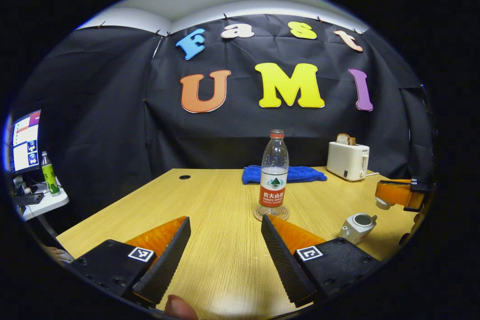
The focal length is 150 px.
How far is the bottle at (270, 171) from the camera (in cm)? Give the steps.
Actual size ≈ 5.2 cm
Edges: (261, 171), (287, 173)
Apparent size = √((287 − 261)² + (173 − 171)²) = 26 px
Distance = focal length × actual size / apparent size = 150 × 5.2 / 26 = 30.0 cm
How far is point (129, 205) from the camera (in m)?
0.324
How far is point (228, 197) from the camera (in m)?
0.403
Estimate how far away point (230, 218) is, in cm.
29.8
